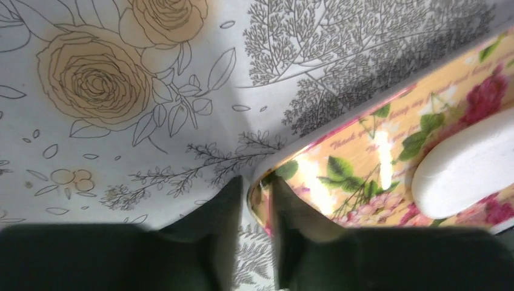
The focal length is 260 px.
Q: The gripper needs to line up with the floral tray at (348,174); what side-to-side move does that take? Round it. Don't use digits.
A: Right six centimetres.
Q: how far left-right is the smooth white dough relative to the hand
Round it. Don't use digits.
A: Right fourteen centimetres.
